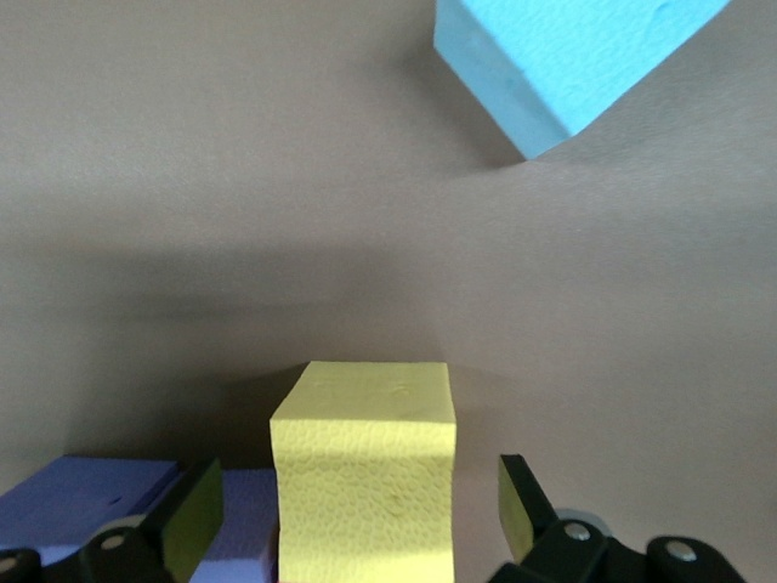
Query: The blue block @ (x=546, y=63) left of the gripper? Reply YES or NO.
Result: NO
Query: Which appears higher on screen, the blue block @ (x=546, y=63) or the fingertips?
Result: the blue block @ (x=546, y=63)
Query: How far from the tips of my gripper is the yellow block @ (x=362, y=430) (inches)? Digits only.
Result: 1.0
